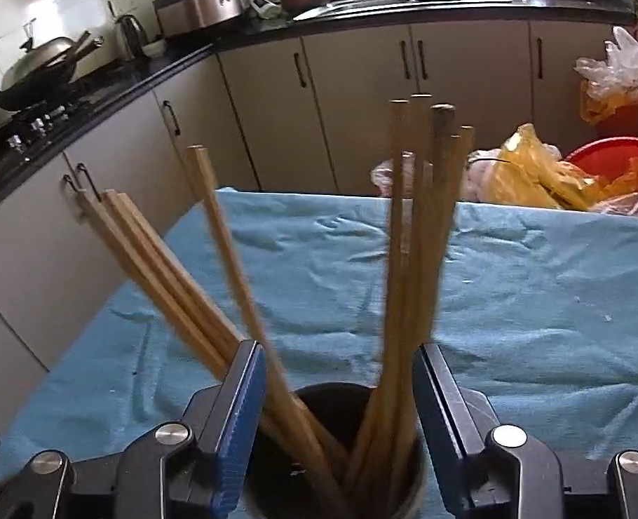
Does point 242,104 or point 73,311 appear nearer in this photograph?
point 73,311

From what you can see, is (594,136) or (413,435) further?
(594,136)

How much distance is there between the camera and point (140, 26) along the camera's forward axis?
1.529 meters

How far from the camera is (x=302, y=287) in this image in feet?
1.332

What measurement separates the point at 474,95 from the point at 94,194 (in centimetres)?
117.2

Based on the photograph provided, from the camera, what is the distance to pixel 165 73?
48.75 inches

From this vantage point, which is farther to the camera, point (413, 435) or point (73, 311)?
point (73, 311)

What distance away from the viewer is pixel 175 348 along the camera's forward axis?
0.376m

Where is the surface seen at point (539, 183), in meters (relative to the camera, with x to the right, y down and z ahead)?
(0.380, -0.129, 0.667)

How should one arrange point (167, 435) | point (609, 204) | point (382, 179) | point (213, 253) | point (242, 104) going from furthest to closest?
point (242, 104)
point (382, 179)
point (609, 204)
point (213, 253)
point (167, 435)

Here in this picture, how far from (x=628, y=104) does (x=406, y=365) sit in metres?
1.085

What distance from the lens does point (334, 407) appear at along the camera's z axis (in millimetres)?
199

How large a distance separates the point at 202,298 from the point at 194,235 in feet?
1.185

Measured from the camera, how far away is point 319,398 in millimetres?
199

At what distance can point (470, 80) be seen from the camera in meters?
1.192

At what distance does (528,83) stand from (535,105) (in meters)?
0.077

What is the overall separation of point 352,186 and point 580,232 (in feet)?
4.319

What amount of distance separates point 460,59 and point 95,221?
4.206ft

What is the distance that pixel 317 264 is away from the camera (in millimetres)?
428

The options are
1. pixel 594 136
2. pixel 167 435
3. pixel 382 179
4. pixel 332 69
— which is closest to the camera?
pixel 167 435

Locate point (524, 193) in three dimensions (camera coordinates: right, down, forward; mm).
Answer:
(344, -109, 658)

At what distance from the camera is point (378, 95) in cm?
135.3

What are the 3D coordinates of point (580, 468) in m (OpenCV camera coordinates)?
(0.052, 0.043, 0.067)
